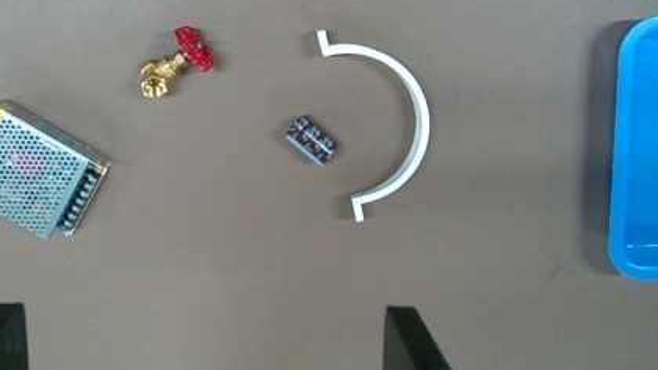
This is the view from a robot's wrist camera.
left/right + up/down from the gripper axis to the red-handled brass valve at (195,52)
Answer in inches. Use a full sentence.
In the tool frame, pointing the fingers straight at the red-handled brass valve at (195,52) calls for a shift of 1.4 in left and 3.2 in up.
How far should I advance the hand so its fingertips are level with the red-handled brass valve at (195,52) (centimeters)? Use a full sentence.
The red-handled brass valve at (195,52) lies ahead of the gripper tips, along the gripper axis, by 42.7 cm.
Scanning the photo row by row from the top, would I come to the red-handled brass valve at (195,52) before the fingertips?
Yes.
